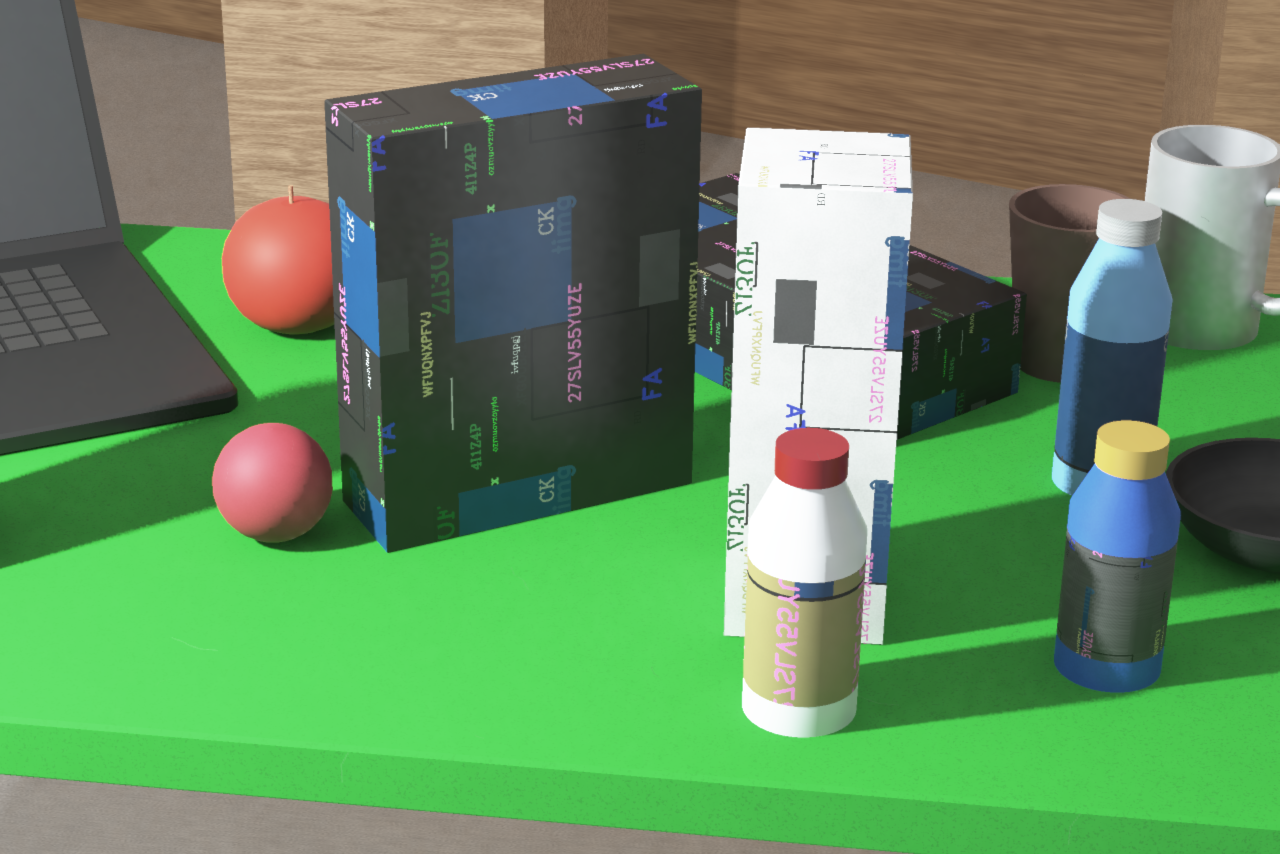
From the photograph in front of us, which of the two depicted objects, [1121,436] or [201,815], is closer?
[1121,436]

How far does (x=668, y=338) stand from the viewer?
46.55 inches

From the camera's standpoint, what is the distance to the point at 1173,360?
136.8 cm

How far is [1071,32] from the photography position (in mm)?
3839

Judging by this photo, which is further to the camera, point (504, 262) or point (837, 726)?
point (504, 262)

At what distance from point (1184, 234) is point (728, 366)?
268 mm

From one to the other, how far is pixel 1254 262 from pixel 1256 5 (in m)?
1.291

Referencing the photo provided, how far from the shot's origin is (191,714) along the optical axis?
103.1 cm

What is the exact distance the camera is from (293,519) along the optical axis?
1141 mm

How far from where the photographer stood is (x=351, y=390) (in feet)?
3.798

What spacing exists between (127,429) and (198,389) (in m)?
0.045

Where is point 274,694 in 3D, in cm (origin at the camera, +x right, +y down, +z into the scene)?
(-15.7, 11.5, 104.6)

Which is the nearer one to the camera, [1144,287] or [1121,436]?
[1121,436]

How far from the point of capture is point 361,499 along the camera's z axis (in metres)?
1.176

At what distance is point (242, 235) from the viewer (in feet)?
4.429

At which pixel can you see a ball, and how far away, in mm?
(272,482), 1132 mm

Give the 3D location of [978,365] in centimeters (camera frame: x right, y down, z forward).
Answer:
(18.0, -3.3, 129.5)

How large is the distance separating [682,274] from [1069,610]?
25.4 centimetres
